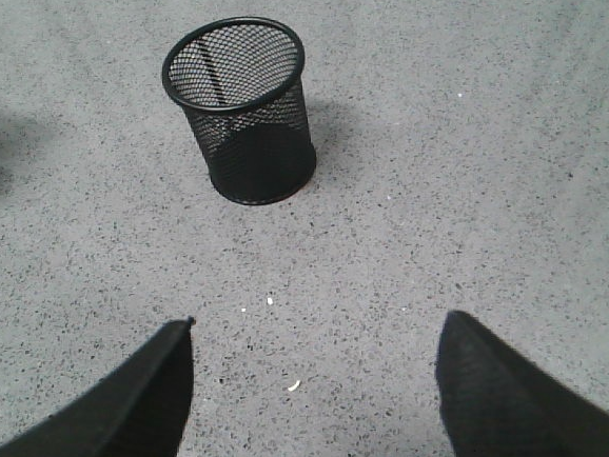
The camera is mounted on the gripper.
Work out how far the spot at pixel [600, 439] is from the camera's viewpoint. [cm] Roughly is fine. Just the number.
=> 7
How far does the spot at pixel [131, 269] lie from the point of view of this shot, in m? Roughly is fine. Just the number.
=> 0.36
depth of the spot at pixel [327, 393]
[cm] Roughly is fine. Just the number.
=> 29
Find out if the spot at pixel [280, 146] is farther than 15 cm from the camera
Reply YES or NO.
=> YES.
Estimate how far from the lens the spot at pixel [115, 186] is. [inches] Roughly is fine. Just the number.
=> 16
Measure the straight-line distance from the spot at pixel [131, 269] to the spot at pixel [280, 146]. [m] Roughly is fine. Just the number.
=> 0.13
